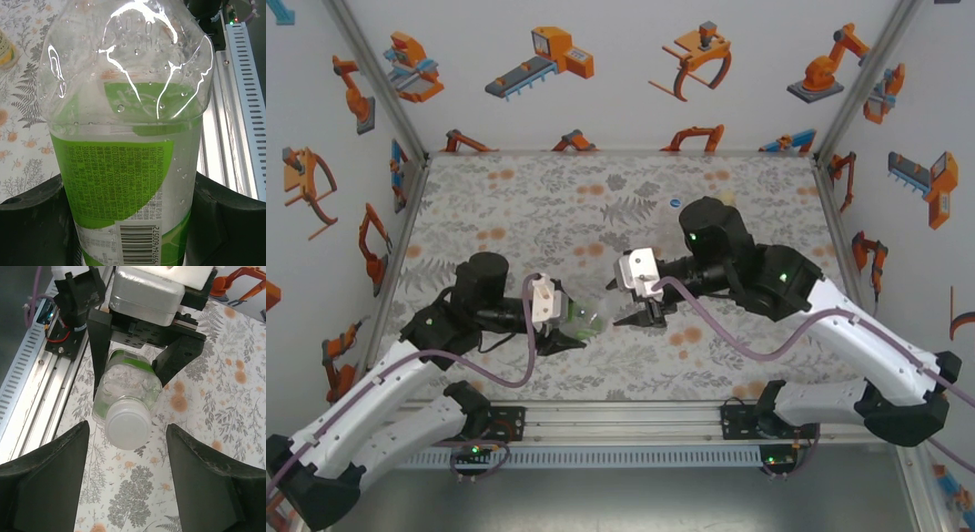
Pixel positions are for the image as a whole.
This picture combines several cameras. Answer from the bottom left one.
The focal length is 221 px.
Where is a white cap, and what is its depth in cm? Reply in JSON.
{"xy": [127, 428], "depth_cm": 15.1}
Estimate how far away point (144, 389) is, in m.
0.19
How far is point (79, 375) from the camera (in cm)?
49.8
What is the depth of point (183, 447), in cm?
10.5
